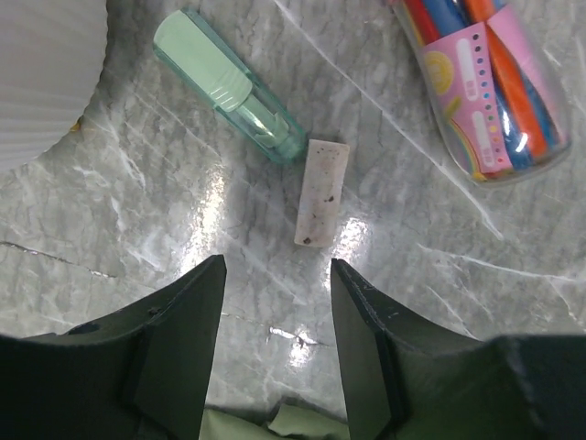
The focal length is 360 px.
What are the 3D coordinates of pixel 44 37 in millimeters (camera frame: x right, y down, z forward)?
(-77, -58, 111)

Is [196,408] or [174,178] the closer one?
[196,408]

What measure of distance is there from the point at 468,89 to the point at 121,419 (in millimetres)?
161

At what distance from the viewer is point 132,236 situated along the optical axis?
195mm

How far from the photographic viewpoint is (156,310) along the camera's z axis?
0.287 feet

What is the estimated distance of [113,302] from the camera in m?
0.20

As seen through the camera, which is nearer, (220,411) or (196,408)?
(196,408)

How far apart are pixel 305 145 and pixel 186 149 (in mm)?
62

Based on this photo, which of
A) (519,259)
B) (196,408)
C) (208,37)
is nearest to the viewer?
(196,408)

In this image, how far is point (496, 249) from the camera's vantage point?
0.671 ft

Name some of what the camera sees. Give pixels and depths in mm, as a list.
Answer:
- pale green highlighter (229, 85): 166 mm
- small speckled eraser block (320, 191): 181 mm

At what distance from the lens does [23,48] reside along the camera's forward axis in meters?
0.10

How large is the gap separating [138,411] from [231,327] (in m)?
0.14

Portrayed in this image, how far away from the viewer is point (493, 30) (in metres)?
0.14

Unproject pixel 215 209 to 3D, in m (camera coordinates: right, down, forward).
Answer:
(-0.041, -0.007, 0.193)

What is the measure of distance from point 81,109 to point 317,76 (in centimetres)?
11.1

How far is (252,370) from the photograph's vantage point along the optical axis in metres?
0.22

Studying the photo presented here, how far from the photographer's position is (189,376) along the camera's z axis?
9.9cm
